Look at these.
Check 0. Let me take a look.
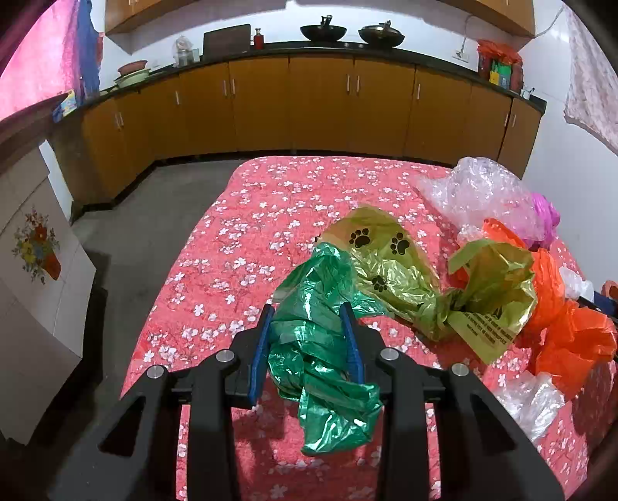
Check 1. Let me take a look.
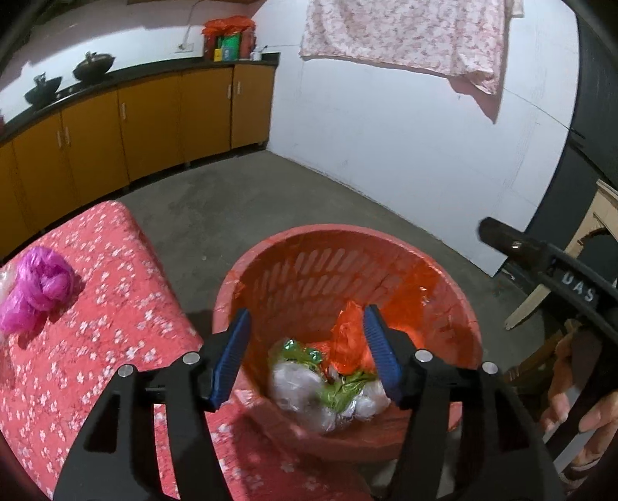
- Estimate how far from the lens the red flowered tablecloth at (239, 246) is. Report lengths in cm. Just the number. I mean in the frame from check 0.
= 21.7
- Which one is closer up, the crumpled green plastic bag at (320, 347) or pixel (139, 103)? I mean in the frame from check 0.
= crumpled green plastic bag at (320, 347)
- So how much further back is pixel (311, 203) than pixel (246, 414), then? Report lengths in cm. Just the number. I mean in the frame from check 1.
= 119.4
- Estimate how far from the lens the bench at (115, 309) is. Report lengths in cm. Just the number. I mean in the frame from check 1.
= 17.1
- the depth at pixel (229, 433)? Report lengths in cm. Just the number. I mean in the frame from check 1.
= 12.1
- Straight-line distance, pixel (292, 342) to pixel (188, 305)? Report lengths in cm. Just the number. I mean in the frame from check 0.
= 12.0
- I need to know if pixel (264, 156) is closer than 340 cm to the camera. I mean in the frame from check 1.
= yes
